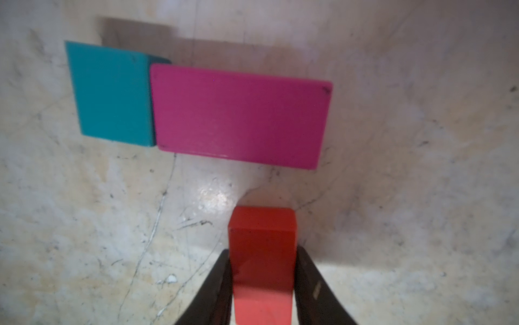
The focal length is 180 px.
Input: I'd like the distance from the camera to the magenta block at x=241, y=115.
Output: In camera coordinates, the magenta block at x=241, y=115 has a depth of 6.4 centimeters.
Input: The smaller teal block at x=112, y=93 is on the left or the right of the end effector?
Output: In this image, the smaller teal block at x=112, y=93 sits on the gripper's left.
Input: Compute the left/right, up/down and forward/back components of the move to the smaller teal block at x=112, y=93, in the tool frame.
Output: Using the gripper's own axes, the move from the fingertips to the smaller teal block at x=112, y=93 is 5.5 centimeters left, 7.9 centimeters up and 0.7 centimeters forward.
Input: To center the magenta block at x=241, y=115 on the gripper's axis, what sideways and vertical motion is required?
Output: The lateral and vertical move bringing the gripper in line with the magenta block at x=241, y=115 is 0.7 centimeters left and 7.2 centimeters up.
